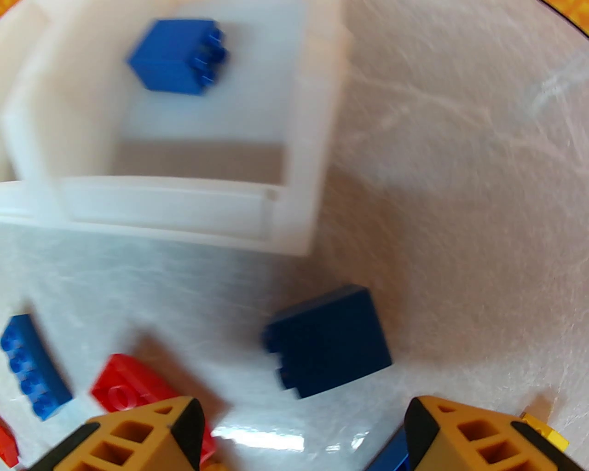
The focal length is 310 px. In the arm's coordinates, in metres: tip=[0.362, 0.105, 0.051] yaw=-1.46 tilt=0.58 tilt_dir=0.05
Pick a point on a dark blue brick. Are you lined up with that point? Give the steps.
Dark blue brick: at (326, 347)
Where the gripper would land: (301, 389)
Gap right in the image ~ 0.009 m
Gap up in the image ~ 0.017 m
Image right, in the arm's axes = (cos(yaw), sin(yaw)) = (cos(-1.46), sin(-1.46)) = (0.111, -0.994)
Image up, in the arm's axes = (-sin(yaw), cos(yaw)) = (0.994, 0.111)
Move = gap right * image right + gap up * image up = 0.009 * (0.111, -0.994) + 0.017 * (0.994, 0.111) = (0.018, -0.007) m
New position = tip + move = (0.362, 0.105) + (0.018, -0.007) = (0.380, 0.098) m
Length of the move = sqrt(0.018**2 + (-0.007)**2) = 0.019 m
Lined up (within 0.02 m)? 0.019 < 0.02, so yes
